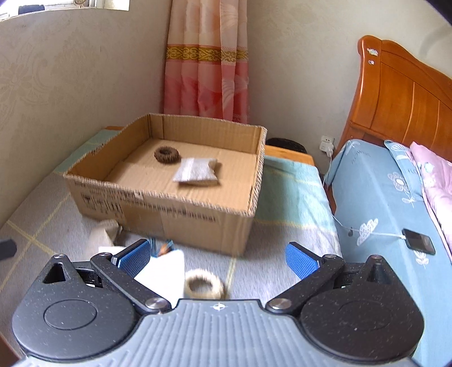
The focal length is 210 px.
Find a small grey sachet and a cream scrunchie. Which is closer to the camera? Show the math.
Small grey sachet: pixel (195, 174), depth ≈ 31.3 cm
Cream scrunchie: pixel (204, 287), depth ≈ 21.5 cm
Compare the depths: 21.5 < 31.3
Closer to the camera: cream scrunchie
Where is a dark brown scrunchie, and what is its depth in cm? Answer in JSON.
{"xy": [167, 154], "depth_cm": 37.8}
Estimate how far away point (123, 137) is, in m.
0.34
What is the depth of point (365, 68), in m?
0.72
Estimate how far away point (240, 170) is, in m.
0.37
